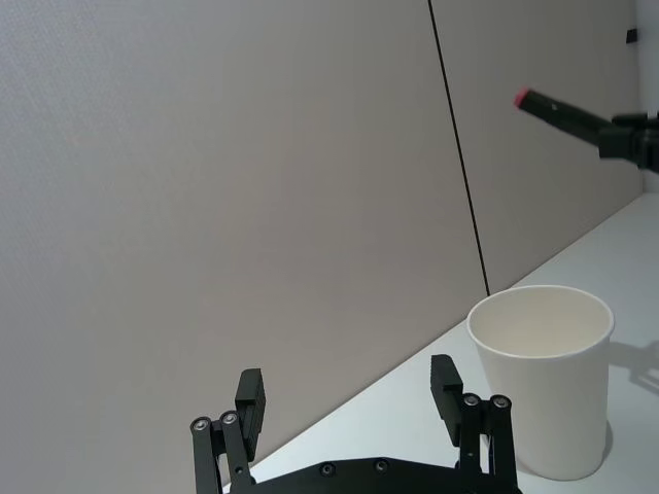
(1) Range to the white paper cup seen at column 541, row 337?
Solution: 29.9 cm from the camera.
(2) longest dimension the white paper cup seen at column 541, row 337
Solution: About 12.8 cm, I think.
